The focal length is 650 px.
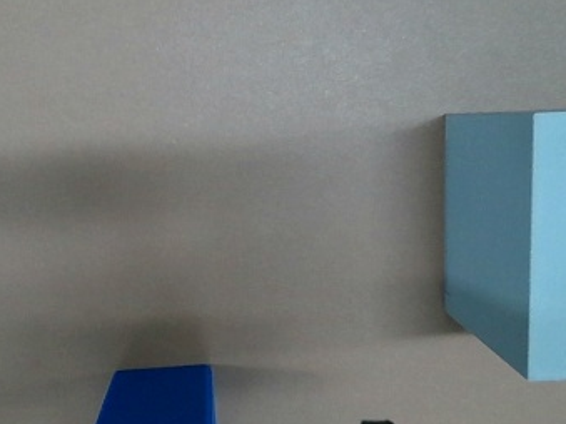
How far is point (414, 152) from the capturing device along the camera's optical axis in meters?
0.293

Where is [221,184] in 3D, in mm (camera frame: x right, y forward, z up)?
(-28, 286, 12)

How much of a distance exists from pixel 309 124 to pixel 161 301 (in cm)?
10.4

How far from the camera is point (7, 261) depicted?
0.920 feet

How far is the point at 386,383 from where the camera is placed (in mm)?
308

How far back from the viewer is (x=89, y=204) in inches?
11.04

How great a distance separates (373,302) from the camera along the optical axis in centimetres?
30.1

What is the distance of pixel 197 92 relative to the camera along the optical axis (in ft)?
0.913

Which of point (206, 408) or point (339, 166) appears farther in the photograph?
point (339, 166)

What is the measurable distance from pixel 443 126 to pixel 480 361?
0.111m

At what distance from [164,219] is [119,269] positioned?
0.031 metres

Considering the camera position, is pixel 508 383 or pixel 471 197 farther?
pixel 508 383

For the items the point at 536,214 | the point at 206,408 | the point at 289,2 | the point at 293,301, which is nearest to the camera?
the point at 536,214

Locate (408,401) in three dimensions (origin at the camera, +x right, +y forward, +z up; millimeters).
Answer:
(58, 311, -89)

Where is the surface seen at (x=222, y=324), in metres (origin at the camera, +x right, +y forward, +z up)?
(-0.028, 0.295, -0.052)

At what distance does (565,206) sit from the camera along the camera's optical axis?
0.218 meters

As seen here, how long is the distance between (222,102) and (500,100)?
122 mm

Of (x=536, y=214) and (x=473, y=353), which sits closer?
(x=536, y=214)

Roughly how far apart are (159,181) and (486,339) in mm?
149

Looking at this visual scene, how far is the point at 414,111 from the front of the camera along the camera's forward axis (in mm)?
290

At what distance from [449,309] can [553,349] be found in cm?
7.3

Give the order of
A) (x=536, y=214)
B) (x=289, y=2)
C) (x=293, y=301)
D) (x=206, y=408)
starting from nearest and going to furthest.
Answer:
1. (x=536, y=214)
2. (x=206, y=408)
3. (x=289, y=2)
4. (x=293, y=301)

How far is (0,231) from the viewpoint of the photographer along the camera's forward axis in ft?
0.912
